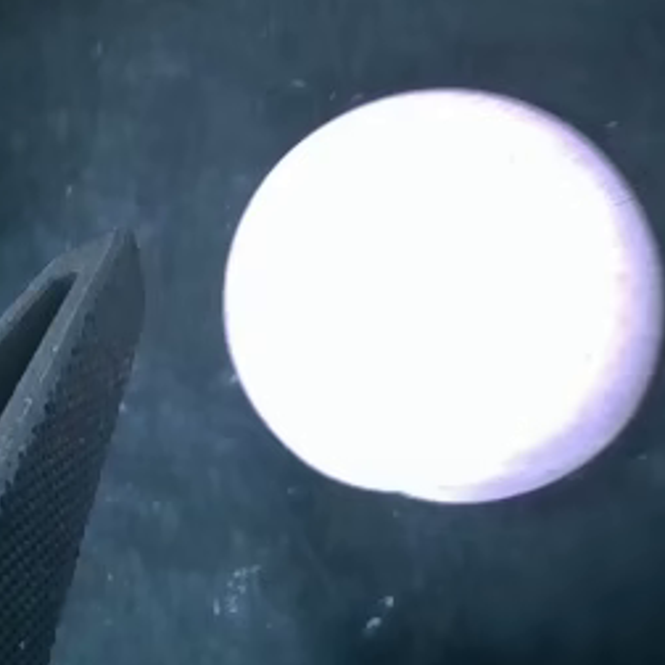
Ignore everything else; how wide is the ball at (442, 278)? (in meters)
0.064 m
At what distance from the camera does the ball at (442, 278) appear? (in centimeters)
11.6 cm
